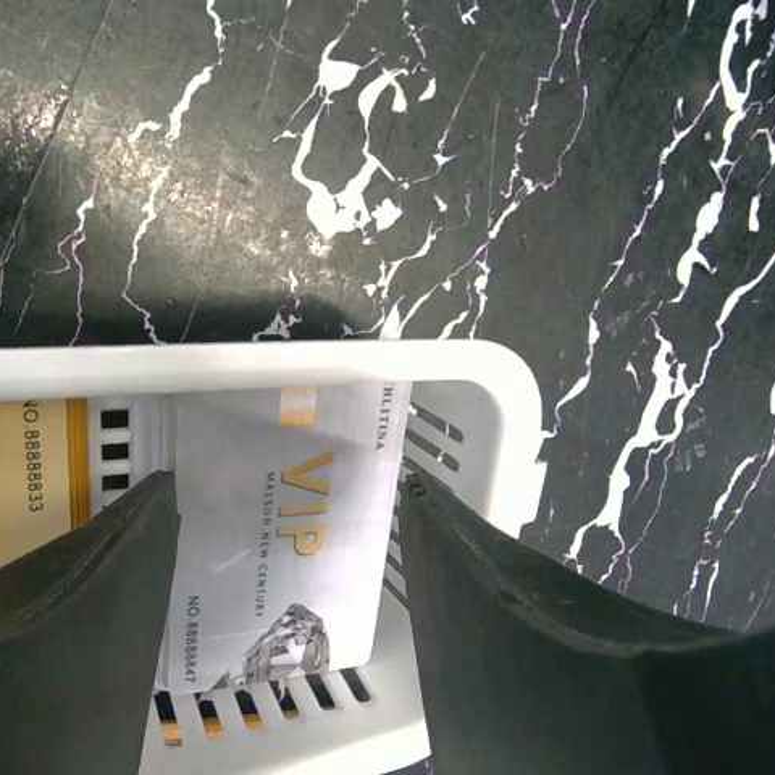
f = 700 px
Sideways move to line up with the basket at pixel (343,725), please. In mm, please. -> 13 mm right, roughly.
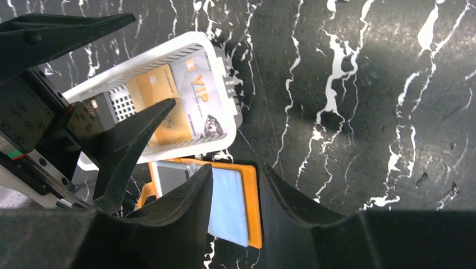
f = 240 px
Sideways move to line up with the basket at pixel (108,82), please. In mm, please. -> 149 mm left, roughly.
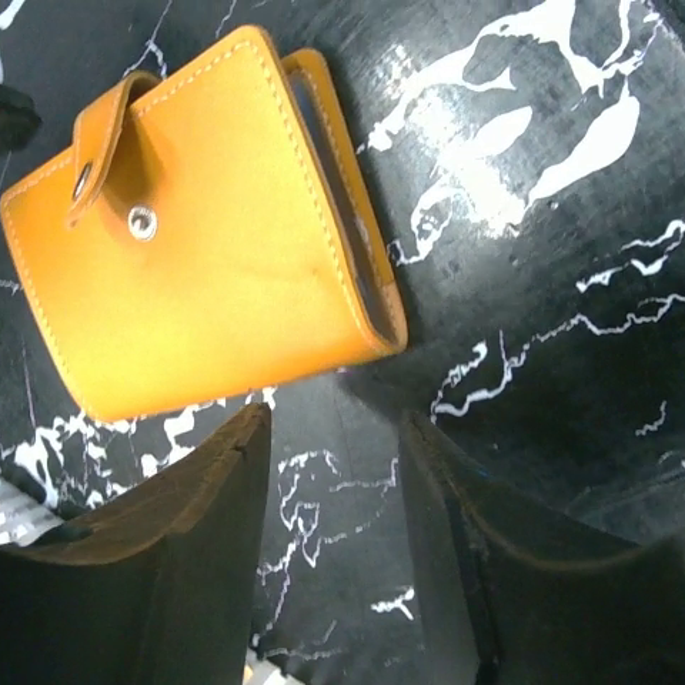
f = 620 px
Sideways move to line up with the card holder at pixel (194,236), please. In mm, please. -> 33 mm left, roughly.
